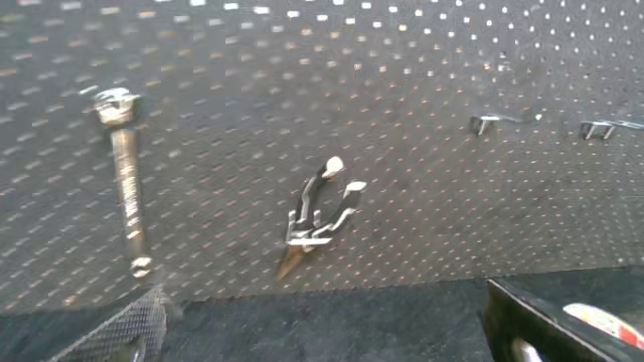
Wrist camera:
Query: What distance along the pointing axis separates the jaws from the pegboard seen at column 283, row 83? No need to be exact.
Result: around 0.24 m
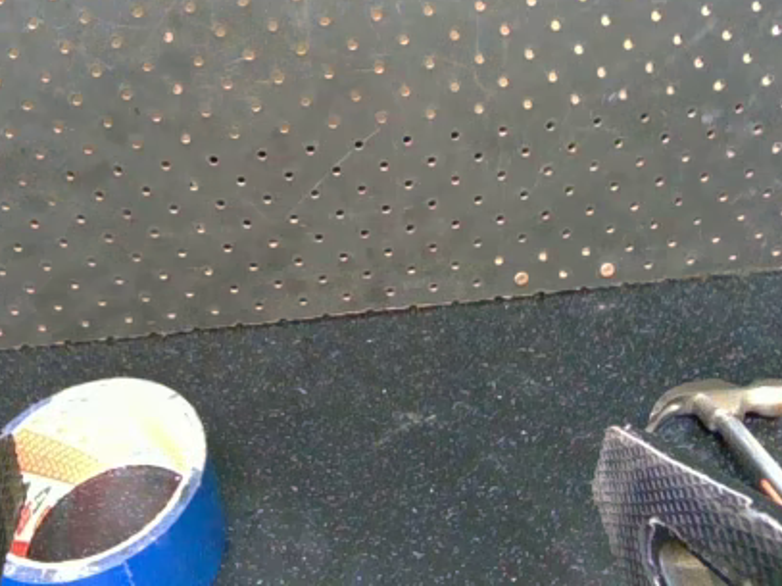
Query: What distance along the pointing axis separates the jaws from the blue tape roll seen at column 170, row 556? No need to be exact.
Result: around 0.06 m
